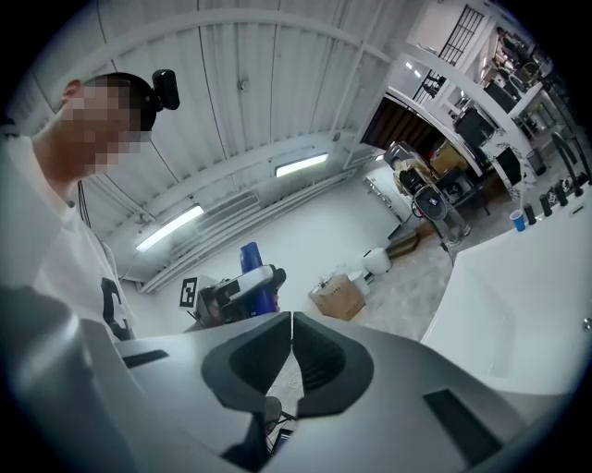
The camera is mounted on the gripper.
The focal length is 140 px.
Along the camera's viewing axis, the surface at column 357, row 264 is 3.17 m out.
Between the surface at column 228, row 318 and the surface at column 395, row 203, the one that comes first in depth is the surface at column 228, row 318.
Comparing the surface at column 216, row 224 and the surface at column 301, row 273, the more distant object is the surface at column 301, row 273.
